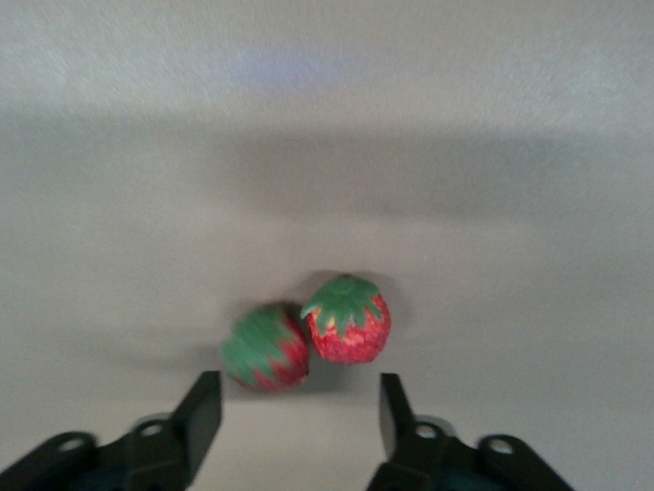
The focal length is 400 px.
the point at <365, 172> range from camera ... 144 mm
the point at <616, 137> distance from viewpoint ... 143 mm
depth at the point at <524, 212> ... 151 mm
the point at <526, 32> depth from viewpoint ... 131 mm
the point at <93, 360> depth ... 166 mm
